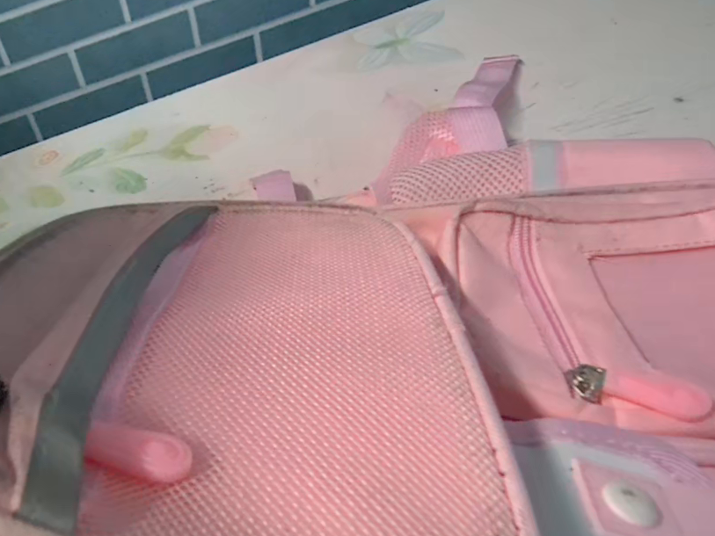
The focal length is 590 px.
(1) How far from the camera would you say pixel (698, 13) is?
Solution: 0.572 metres
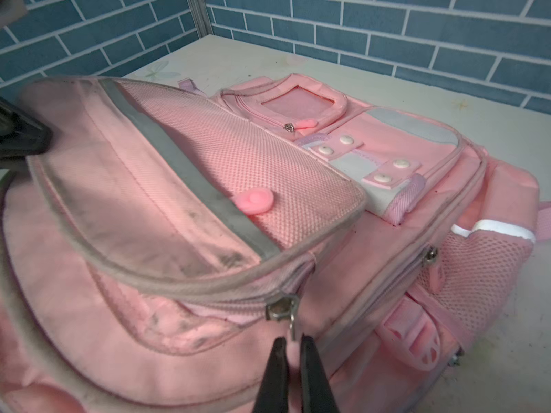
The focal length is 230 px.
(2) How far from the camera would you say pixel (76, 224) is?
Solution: 0.103 metres
